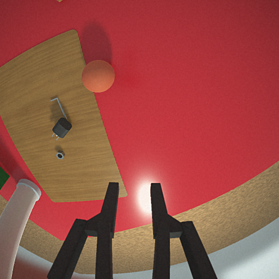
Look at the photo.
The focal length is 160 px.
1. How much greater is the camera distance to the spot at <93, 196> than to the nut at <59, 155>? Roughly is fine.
3 in.
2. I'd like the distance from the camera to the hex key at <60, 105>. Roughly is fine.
11 in.
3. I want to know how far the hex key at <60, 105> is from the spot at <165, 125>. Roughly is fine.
9 in.
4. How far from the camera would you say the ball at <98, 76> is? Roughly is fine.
9 in.
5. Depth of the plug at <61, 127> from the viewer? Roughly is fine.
11 in.
